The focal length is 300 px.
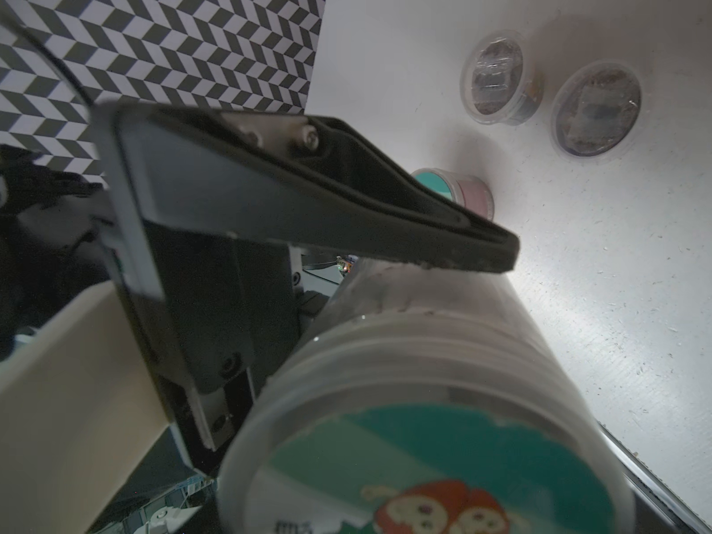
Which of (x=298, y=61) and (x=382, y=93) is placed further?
(x=298, y=61)

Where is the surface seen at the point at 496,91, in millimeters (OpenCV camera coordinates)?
(128, -148, 259)

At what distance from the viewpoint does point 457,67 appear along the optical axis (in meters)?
0.345

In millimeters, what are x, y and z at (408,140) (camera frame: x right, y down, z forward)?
(75, -162, 410)

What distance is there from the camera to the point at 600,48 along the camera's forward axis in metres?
0.242

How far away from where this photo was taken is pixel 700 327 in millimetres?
206

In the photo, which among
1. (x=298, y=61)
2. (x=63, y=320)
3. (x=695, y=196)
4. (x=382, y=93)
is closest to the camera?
(x=63, y=320)

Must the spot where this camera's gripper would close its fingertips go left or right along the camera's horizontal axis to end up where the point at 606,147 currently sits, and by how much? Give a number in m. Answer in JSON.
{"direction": "right", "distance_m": 0.173}

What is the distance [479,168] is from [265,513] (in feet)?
1.165

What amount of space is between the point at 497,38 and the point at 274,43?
1.345 ft

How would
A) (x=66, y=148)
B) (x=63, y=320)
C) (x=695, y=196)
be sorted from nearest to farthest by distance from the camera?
(x=63, y=320), (x=695, y=196), (x=66, y=148)

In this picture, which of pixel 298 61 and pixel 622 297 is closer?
pixel 622 297

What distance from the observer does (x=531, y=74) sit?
238mm

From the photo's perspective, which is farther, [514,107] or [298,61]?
[298,61]

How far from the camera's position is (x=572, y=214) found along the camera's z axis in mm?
270

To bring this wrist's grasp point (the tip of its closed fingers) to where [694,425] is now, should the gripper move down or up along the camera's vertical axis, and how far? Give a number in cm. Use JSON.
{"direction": "down", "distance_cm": 7.6}

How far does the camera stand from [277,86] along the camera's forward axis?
57.5cm

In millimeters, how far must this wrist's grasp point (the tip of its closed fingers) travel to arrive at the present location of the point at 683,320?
294

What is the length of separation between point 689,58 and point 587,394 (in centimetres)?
29.1

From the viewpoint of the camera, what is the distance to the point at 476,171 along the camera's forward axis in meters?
0.342

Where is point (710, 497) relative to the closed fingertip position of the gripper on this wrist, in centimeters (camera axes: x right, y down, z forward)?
(29.8, 13.7, 11.7)

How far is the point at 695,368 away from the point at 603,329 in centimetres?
7.2

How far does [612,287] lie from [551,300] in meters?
0.057

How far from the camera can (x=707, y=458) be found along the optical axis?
209 mm

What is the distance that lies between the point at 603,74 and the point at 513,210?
0.136 metres

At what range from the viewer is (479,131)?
33.4 centimetres

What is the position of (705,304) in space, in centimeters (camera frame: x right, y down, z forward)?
(29.0, 2.8, 20.3)
